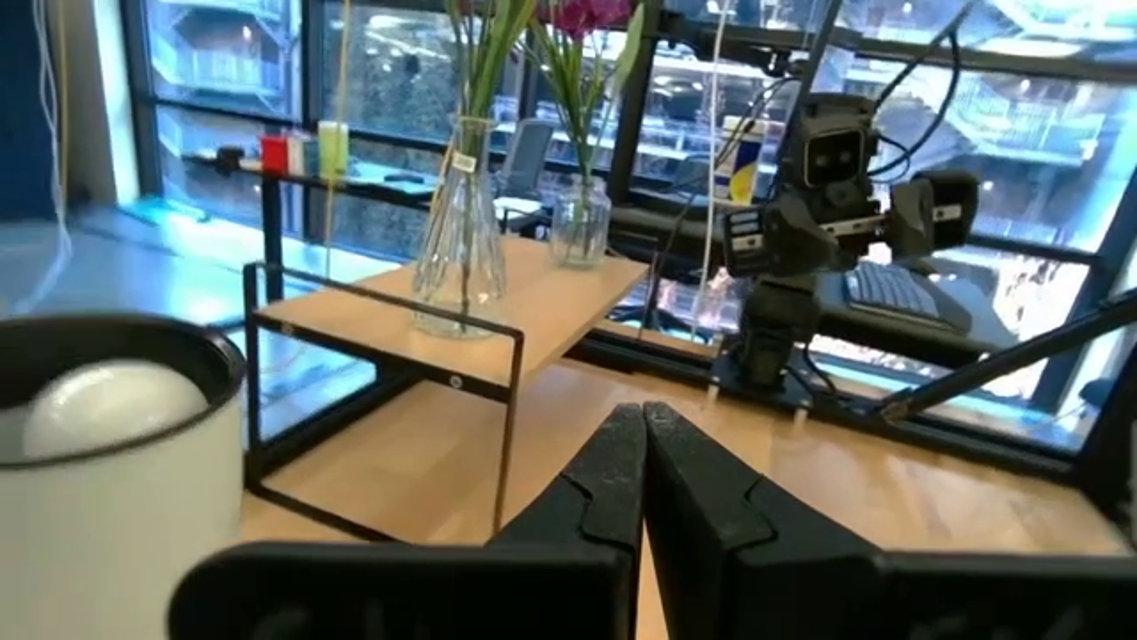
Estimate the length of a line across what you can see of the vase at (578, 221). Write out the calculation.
Actual size: about 6.1 cm
Edges: (553, 218), (608, 225)
Size in the image = sqrt((608 - 553)^2 + (225 - 218)^2) = 55 px
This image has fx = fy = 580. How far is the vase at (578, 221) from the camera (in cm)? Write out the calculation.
Distance from the camera = focal length * actual size / size in the image = 580 * 6.1 / 55 = 64.3 cm
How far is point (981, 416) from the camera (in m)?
0.723
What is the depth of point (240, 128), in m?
3.569
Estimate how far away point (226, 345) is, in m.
0.236
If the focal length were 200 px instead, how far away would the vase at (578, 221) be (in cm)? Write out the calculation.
Distance from the camera = focal length * actual size / size in the image = 200 * 6.1 / 55 = 22.2 cm
